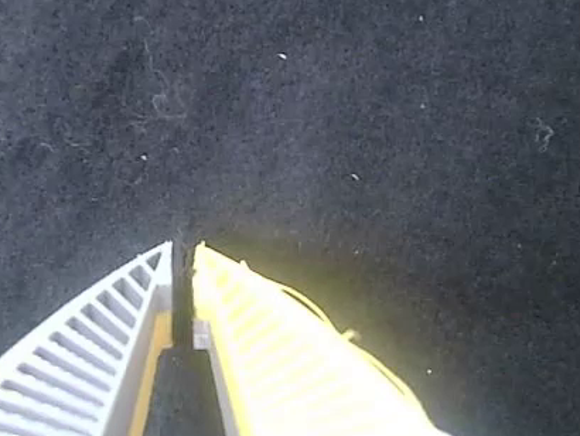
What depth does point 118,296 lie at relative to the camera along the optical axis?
0.350 feet

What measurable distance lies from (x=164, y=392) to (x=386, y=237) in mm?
55

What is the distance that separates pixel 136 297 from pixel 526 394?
0.267 feet

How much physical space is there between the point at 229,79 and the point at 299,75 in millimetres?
15

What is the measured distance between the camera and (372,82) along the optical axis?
135mm

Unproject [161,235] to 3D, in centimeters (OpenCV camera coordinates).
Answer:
(-2.7, 0.4, 13.4)

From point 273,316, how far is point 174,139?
49 millimetres

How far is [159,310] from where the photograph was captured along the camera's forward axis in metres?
0.111

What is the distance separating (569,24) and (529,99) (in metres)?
0.018

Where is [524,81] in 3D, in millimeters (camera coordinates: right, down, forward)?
(49, -29, 137)

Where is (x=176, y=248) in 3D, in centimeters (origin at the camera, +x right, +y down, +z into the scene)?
(-2.4, 0.6, 13.3)

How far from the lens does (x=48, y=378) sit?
0.290 ft

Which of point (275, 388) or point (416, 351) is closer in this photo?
point (275, 388)

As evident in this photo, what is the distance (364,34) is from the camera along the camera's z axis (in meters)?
0.135

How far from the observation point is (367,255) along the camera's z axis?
0.136m

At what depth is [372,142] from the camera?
13.5 cm

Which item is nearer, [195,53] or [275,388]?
[275,388]

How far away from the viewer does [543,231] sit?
137 mm

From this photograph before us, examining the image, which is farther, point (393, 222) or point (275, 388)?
point (393, 222)

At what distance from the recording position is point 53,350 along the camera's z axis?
0.093 m
